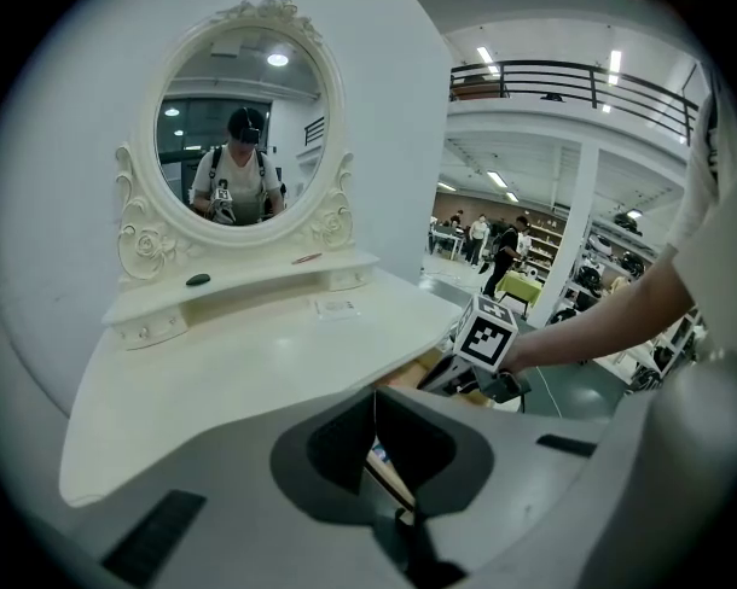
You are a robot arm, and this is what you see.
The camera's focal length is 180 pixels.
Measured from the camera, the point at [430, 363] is 47.1 cm away.
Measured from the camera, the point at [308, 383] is 26.6 cm away.
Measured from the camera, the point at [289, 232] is 48.4 cm away.
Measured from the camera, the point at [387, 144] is 57.0 cm away.
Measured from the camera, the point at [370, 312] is 46.8 cm away.
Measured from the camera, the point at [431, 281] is 316.7 cm away.
